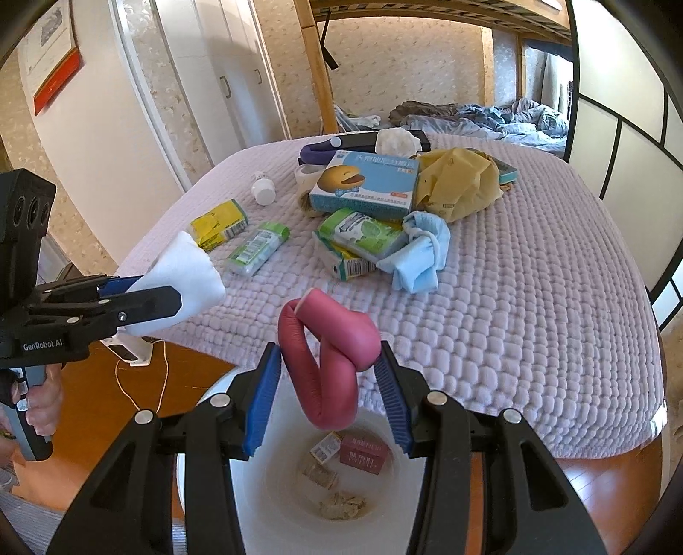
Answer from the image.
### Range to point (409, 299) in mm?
194 mm

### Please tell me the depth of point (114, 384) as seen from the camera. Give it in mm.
1187 mm

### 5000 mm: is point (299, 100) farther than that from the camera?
no

